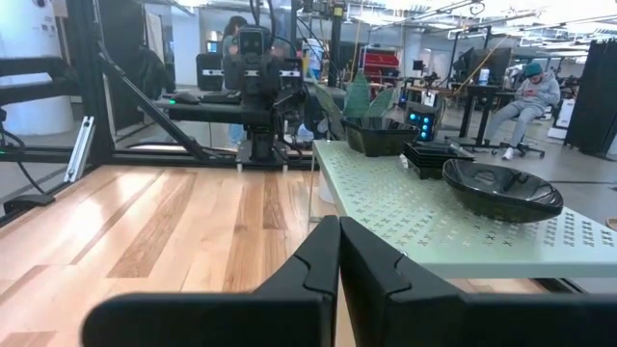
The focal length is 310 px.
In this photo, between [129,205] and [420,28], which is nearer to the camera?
[129,205]

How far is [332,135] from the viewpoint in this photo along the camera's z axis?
58.3 cm

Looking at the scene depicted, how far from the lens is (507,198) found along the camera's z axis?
231 mm

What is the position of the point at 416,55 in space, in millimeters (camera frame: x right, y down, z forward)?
(1484, -1651, 4293)

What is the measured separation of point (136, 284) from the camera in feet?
1.147

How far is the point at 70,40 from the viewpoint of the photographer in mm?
626

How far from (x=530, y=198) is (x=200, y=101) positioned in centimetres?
113.4

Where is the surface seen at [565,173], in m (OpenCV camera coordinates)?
(3.317, -0.034, 4.019)

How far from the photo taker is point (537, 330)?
0.119 feet

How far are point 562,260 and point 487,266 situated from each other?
0.183 ft

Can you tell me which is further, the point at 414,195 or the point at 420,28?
the point at 420,28

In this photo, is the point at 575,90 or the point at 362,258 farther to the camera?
the point at 575,90

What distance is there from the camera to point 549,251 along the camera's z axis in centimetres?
21.7

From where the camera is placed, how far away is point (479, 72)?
4.102 m

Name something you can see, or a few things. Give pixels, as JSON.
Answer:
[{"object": "lobed plate", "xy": [501, 188]}]

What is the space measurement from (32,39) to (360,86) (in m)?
3.911

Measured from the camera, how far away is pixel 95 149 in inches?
27.40

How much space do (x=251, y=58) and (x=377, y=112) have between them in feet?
0.814
